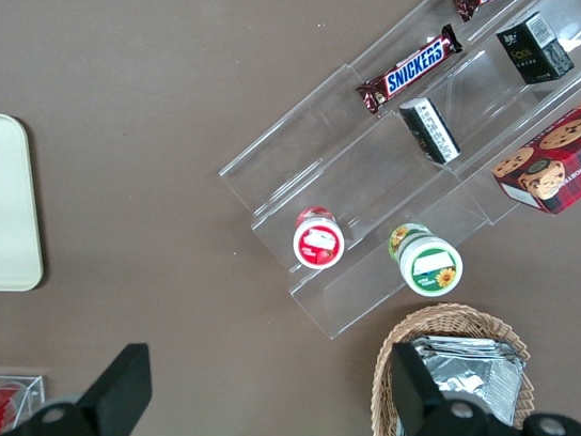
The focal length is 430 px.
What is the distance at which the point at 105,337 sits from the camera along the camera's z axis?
26.10 inches

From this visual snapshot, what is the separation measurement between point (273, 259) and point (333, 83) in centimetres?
26.3

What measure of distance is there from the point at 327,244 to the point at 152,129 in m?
0.326

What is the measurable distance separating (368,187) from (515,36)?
0.255m

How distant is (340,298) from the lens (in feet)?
1.889

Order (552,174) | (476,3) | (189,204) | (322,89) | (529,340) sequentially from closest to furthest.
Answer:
(552,174), (476,3), (322,89), (189,204), (529,340)

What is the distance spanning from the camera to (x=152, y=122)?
1.908 feet

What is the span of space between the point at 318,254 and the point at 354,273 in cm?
18.3

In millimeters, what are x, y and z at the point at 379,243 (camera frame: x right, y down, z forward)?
(120, 34, 568)

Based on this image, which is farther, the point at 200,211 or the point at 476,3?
the point at 200,211

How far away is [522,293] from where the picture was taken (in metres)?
0.635

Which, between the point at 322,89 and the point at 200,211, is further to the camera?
the point at 200,211

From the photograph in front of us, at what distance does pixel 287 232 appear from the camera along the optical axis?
1.930 feet

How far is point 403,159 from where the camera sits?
58.9 cm

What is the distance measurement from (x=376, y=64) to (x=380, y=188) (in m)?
0.169

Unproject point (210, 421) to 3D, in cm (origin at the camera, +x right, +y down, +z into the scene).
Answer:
(-12.5, 32.0, 68.7)

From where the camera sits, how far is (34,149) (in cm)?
59.5

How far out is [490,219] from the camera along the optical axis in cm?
50.3

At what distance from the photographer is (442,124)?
0.424 meters

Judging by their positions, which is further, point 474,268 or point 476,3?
point 474,268

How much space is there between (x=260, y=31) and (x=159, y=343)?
1.565 ft

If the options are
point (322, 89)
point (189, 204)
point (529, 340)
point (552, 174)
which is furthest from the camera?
point (529, 340)

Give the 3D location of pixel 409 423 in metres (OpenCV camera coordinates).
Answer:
(0.033, 0.057, 0.119)
